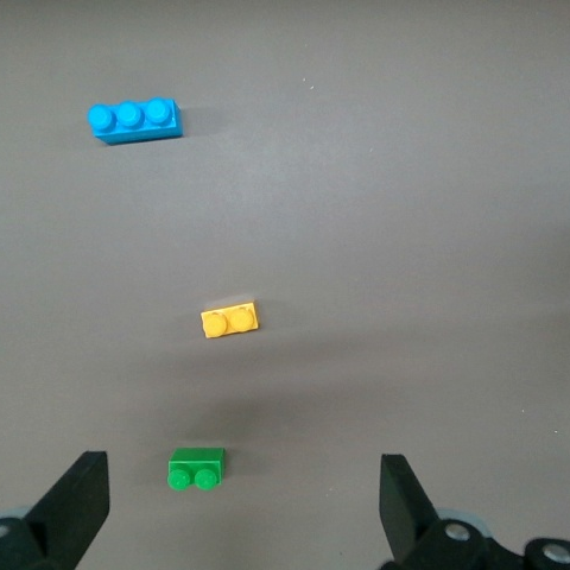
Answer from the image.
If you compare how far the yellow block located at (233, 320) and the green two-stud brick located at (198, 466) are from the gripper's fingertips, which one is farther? green two-stud brick
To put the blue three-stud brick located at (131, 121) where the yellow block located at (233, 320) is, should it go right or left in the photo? right
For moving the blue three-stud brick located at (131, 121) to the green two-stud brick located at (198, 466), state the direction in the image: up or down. down
